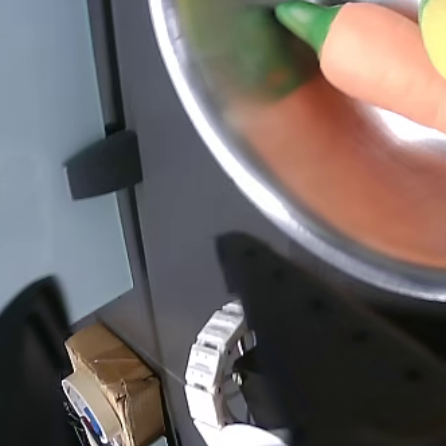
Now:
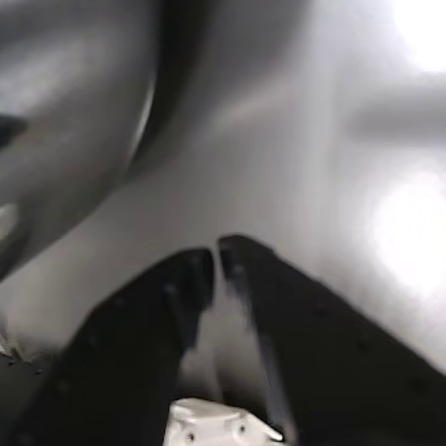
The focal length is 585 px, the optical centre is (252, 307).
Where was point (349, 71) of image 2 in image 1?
out of view
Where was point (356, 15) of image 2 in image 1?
out of view
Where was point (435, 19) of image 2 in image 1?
out of view
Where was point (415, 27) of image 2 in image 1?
out of view
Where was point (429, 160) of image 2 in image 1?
out of view
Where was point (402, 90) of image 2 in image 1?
out of view
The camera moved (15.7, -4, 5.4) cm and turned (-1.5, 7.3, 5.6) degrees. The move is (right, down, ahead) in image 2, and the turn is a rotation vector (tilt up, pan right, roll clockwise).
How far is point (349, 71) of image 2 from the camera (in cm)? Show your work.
Same point in image 1: out of view, so can't triangulate
Depth by eye ≈ 12.6 cm
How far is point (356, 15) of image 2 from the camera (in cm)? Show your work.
Same point in image 1: out of view, so can't triangulate
Depth by eye ≈ 11.4 cm
